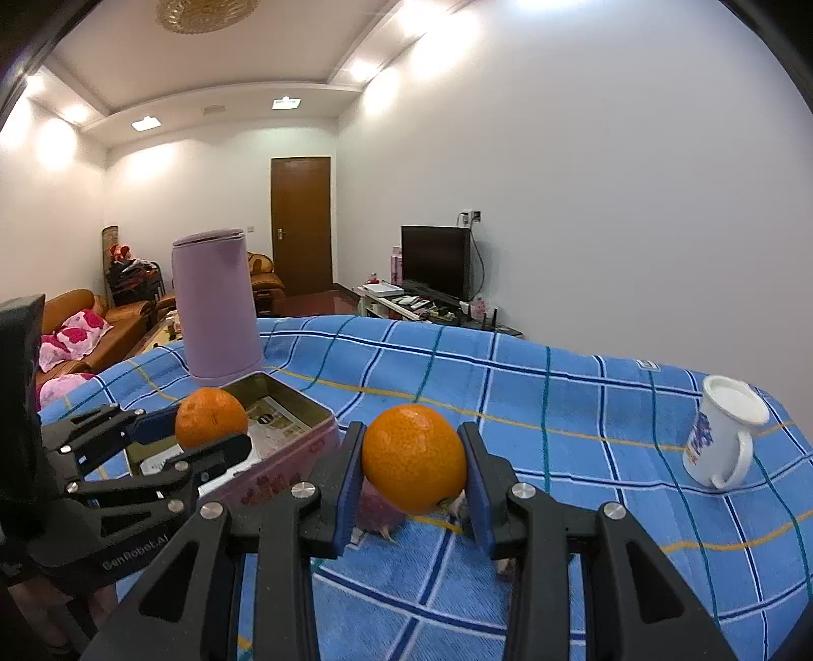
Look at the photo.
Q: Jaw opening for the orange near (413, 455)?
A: 1.3 in
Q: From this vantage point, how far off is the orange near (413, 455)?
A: 3.6 in
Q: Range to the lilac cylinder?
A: 14.0 in
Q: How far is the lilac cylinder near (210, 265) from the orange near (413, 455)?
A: 16.2 in
